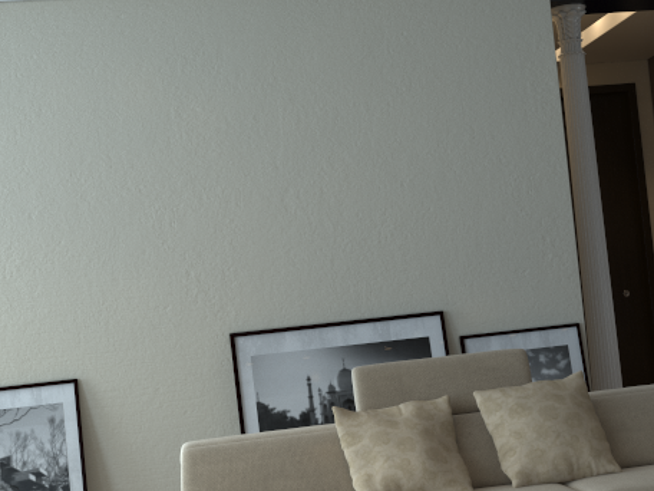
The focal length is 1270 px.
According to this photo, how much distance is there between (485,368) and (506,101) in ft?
7.05

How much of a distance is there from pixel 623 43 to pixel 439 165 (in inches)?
126

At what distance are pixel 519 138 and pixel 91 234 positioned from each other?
2.42 meters

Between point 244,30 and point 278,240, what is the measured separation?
3.79 ft

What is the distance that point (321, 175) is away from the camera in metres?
7.01

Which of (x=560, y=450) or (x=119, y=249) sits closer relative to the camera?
(x=560, y=450)

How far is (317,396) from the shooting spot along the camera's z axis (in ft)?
22.5

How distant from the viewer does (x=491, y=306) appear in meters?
7.09

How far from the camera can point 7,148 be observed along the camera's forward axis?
6812mm

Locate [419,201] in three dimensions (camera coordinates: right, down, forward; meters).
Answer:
(0.52, -0.24, 7.07)

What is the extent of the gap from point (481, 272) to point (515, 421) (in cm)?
190

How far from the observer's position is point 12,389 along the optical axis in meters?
6.71

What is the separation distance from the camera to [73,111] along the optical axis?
6.87m

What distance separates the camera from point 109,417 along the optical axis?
267 inches

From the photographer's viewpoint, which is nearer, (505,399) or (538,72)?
(505,399)

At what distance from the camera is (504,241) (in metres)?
7.12

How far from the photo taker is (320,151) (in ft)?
23.0

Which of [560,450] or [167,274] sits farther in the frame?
[167,274]

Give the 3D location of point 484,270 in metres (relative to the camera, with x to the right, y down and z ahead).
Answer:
(0.88, 0.14, 7.10)

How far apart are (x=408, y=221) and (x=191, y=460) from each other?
2293 mm

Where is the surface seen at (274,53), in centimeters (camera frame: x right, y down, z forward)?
(-28, -104, 703)
